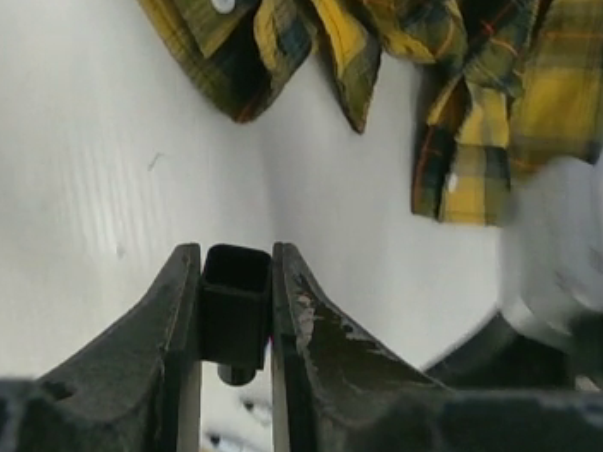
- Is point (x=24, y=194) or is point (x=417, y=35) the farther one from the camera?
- For point (x=24, y=194) versus point (x=417, y=35), the deeper object is point (x=417, y=35).
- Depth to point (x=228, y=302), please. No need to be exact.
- The depth of point (x=228, y=302) is 0.13 metres.
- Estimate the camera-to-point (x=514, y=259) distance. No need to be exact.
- From where the picture was taken, point (x=514, y=259) is about 0.17 metres away.
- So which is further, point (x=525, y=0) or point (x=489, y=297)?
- Between point (x=525, y=0) and point (x=489, y=297), the greater distance from the camera belongs to point (x=489, y=297).
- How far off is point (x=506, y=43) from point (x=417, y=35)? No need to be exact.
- From point (x=417, y=35) to point (x=506, y=43) it is 0.13 metres.
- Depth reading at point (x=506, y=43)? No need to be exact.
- Point (x=506, y=43) has a depth from the camera of 0.45 metres.
